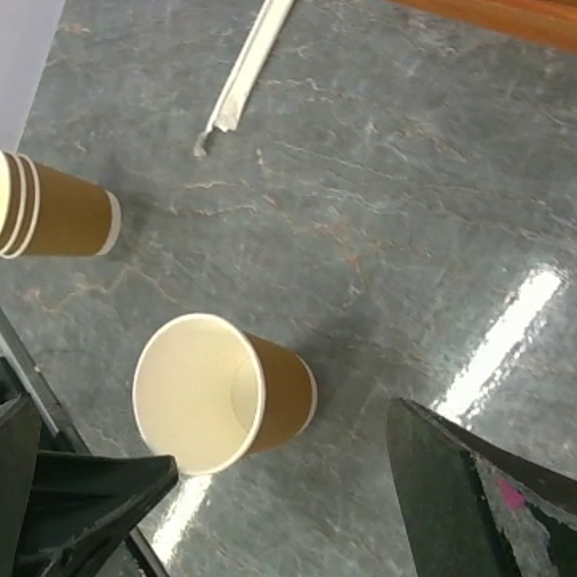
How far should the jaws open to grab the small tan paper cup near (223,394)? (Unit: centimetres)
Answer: 10.4 cm.
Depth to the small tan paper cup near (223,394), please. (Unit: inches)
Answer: 15.5 in.
